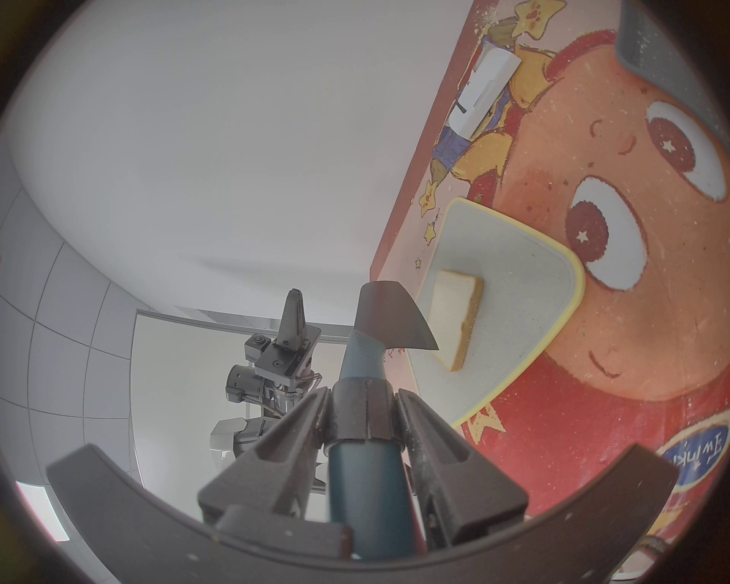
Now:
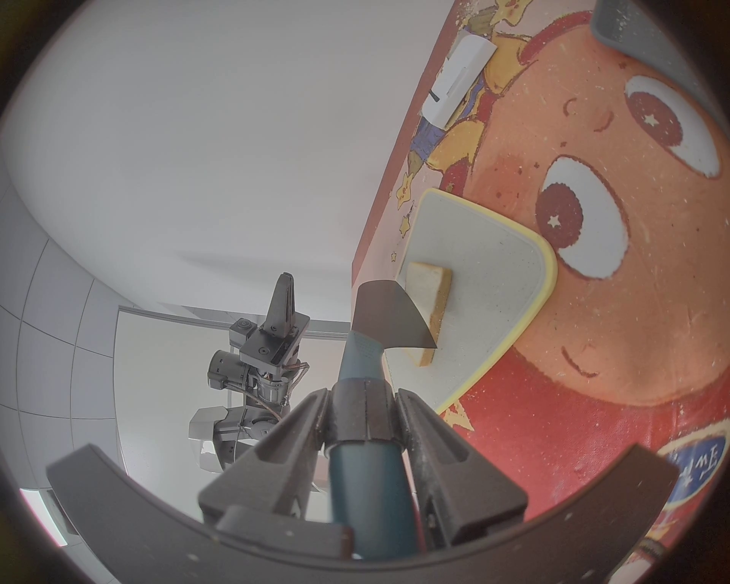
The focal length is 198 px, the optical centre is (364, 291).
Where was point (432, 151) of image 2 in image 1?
[458, 161]
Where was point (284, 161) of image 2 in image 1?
[305, 168]
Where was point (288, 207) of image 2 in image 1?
[308, 214]
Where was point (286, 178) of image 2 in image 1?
[306, 186]
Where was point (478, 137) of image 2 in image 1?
[506, 150]
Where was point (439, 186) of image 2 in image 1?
[467, 196]
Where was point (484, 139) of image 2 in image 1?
[513, 153]
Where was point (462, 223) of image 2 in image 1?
[493, 234]
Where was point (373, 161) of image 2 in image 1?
[393, 168]
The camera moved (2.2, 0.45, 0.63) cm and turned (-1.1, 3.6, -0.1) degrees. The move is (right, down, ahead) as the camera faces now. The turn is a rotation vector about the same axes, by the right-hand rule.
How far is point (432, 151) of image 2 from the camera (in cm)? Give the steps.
Same point in image 1: (458, 161)
Lens distortion: too large to triangulate
Estimated depth ~ 21.6 cm
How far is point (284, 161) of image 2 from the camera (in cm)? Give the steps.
Same point in image 1: (305, 168)
Lens distortion: too large to triangulate
Estimated depth ~ 40.2 cm
